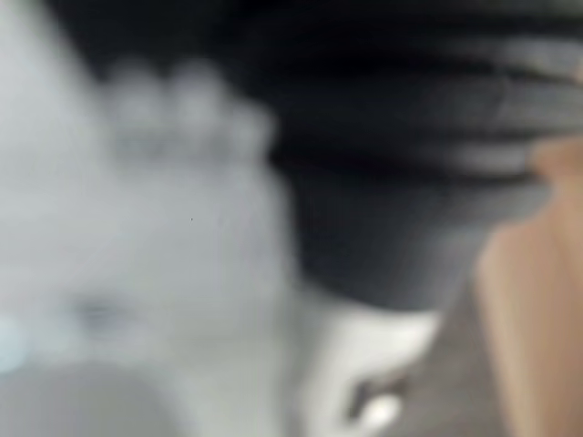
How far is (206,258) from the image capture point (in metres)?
0.255

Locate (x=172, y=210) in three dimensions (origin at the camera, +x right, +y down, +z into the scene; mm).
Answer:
(-110, -14, 241)

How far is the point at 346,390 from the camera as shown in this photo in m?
0.181

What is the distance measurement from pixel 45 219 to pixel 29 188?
0.025m

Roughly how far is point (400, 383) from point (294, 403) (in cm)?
7.6

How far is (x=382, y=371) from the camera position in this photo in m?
0.172

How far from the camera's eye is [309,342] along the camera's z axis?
6.85 inches

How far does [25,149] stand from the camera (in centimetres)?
19.1

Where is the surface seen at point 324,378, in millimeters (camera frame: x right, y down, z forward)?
(17, 98, 179)

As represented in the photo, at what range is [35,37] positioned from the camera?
0.166m

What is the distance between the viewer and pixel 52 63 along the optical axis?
17.5 centimetres

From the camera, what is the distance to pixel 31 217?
208 millimetres

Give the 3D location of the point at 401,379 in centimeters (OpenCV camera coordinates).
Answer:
(7.0, 10.5, 19.1)

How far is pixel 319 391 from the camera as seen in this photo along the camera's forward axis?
18.4 centimetres
